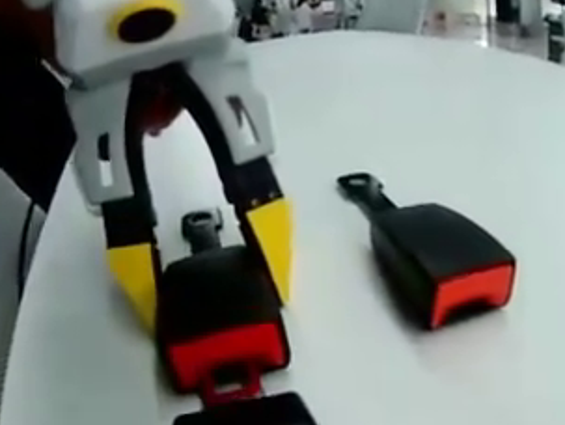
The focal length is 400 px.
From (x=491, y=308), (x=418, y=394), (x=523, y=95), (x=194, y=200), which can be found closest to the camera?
(x=418, y=394)

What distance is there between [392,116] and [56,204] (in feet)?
1.248

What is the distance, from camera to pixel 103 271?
0.790ft

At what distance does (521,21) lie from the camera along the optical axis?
4.492 metres

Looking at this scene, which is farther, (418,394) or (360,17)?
(360,17)

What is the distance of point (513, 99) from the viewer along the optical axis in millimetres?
498

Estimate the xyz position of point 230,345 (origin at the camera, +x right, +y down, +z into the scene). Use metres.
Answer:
(-0.019, 0.050, 0.141)

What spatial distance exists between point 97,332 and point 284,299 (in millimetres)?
104

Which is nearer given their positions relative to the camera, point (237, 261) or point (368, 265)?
point (237, 261)

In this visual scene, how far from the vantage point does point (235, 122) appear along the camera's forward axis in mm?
183

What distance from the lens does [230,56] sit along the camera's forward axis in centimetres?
17.7

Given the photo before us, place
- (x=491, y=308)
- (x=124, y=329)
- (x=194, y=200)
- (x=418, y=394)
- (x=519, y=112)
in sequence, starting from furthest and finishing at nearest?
1. (x=519, y=112)
2. (x=194, y=200)
3. (x=124, y=329)
4. (x=491, y=308)
5. (x=418, y=394)

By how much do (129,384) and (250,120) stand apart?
0.136 m

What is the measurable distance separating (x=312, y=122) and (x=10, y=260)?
0.343 meters

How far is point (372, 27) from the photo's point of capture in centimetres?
162.8

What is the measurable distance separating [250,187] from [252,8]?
6.436m

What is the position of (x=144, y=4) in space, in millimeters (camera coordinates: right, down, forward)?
(-43, -72, 114)

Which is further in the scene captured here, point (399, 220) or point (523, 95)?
point (523, 95)

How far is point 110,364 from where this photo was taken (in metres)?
0.168

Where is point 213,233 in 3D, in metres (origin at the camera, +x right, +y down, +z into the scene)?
(-0.044, 0.013, 0.250)

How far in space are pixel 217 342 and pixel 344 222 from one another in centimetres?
13.4

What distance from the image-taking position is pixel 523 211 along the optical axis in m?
0.241

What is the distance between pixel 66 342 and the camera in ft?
0.608
